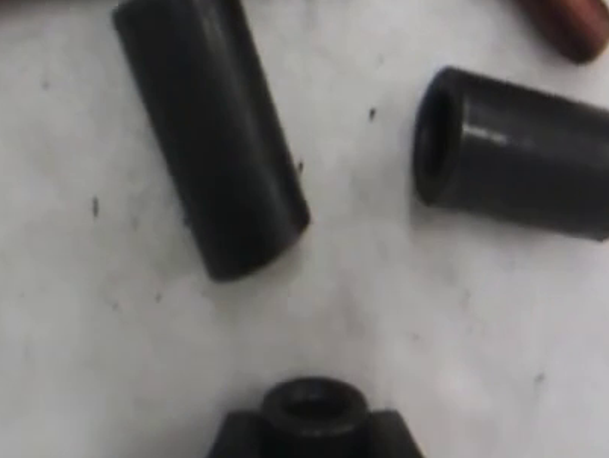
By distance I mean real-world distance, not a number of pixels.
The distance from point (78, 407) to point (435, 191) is 2 in.
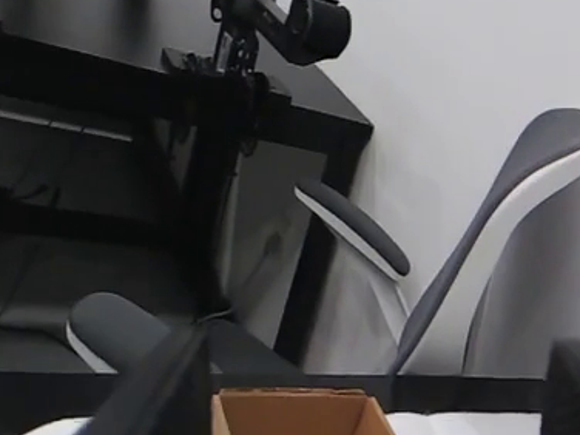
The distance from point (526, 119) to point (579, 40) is 4 in.
